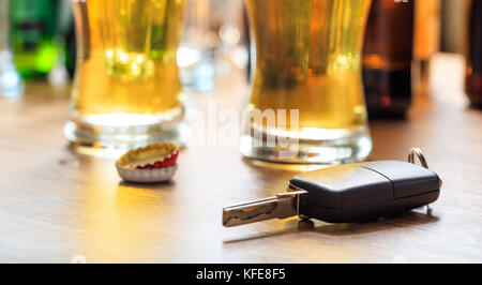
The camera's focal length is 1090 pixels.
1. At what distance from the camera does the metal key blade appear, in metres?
0.527 meters.
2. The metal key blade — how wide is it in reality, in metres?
0.010 meters.
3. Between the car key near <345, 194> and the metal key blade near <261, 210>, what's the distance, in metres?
0.041 meters.
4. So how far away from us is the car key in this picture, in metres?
0.519 meters.
